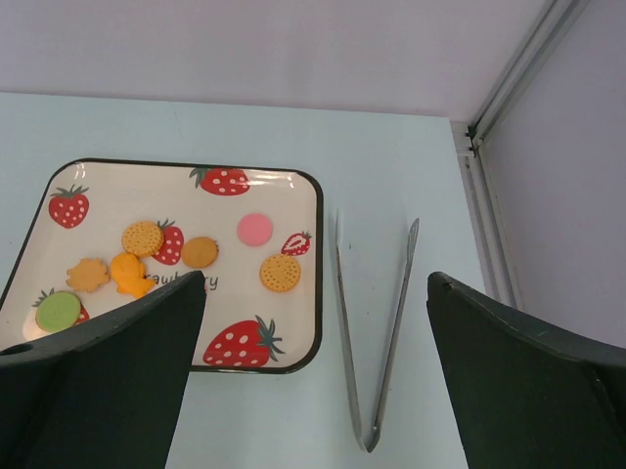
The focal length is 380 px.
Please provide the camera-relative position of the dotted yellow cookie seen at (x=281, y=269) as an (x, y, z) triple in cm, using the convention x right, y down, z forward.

(-4.3, 3.9, 46.1)

